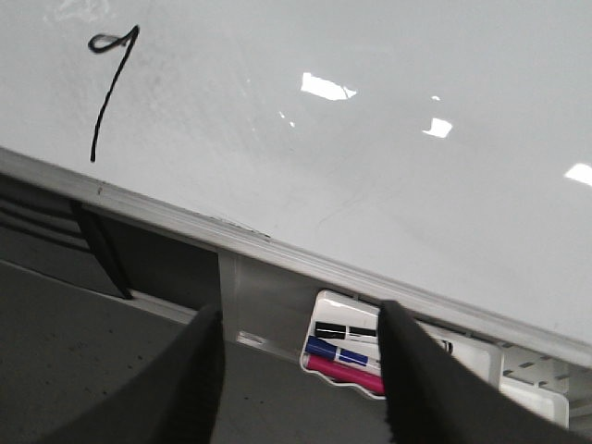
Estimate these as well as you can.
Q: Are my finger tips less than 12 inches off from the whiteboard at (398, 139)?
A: yes
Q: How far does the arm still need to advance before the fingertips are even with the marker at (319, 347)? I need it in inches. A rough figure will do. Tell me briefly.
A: 11 inches or so.
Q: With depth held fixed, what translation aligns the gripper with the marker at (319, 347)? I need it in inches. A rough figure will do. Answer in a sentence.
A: Move 1 inch right and 9 inches down to align with the marker at (319, 347).
